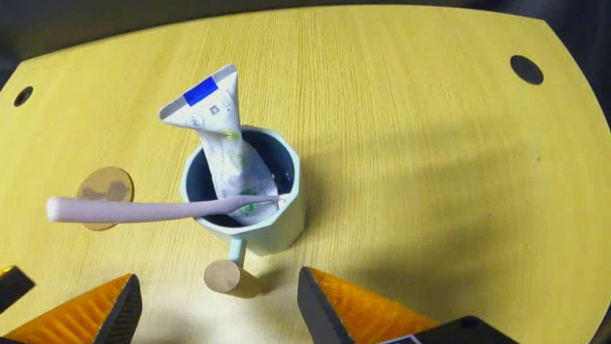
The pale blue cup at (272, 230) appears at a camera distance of 193 mm.
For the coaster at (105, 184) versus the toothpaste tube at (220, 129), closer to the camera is the toothpaste tube.
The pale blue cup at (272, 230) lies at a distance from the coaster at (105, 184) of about 236 mm.
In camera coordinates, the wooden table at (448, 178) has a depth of 285 mm.
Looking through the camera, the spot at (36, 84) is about 422 mm away.
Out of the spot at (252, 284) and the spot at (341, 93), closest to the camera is the spot at (252, 284).
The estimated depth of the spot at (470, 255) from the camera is 249 mm.
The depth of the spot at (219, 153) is 177 mm.
